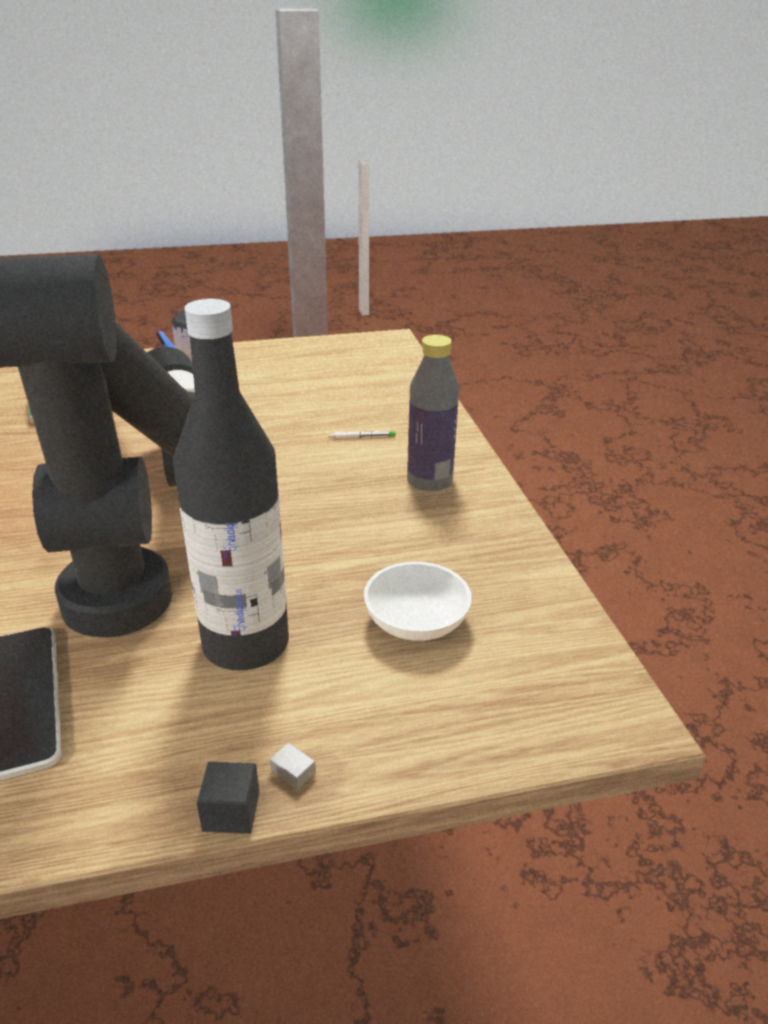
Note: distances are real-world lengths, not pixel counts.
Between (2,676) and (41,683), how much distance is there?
3.5 cm

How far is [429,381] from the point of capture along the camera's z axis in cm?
84.7

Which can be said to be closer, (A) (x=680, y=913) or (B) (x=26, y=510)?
(B) (x=26, y=510)

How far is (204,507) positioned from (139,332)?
3.472 meters

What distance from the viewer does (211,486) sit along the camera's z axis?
0.576 metres

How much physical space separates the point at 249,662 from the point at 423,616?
16.2 centimetres

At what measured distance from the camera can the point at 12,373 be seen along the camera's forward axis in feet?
3.827

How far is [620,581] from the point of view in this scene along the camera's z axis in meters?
2.279

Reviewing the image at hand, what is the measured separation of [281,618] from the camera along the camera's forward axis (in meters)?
0.676

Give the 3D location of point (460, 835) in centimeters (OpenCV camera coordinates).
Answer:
(15.2, 64.3, 160.3)

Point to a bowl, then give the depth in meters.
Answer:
(417, 600), 0.749 meters

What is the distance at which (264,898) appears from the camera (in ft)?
4.888

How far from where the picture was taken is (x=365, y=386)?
114.3 centimetres

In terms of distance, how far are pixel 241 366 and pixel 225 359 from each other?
66.3 centimetres

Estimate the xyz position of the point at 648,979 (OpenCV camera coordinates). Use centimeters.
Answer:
(45.2, 79.9, 137.7)

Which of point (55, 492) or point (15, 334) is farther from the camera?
point (55, 492)

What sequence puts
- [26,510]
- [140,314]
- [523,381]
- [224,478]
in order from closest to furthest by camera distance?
1. [224,478]
2. [26,510]
3. [523,381]
4. [140,314]

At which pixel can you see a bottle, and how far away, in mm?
(229, 505), 585 mm

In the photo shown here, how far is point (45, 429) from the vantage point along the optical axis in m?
0.607
